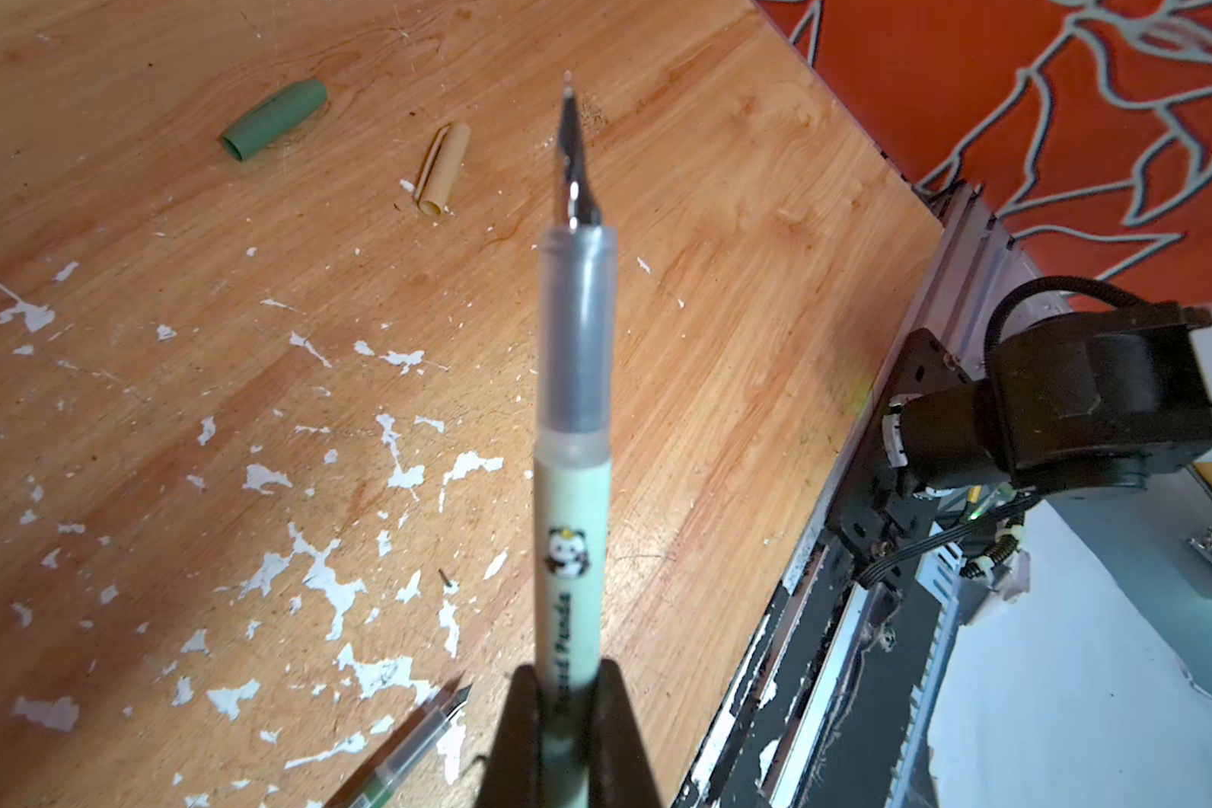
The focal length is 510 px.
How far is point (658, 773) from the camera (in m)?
0.251
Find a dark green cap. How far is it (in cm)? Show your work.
Location: (298, 99)
Opposite edges: (227, 149), (321, 83)
Size in the image = sqrt((321 - 227)^2 + (149 - 83)^2) = 115 px
Physical size ≈ 5.9 cm
Distance = focal length * physical size / size in the image = 510 * 5.9 / 115 = 26.2 cm
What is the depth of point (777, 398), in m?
0.345
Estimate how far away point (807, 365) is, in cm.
36.3
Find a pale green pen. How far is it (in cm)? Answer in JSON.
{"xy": [395, 765], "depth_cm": 20.5}
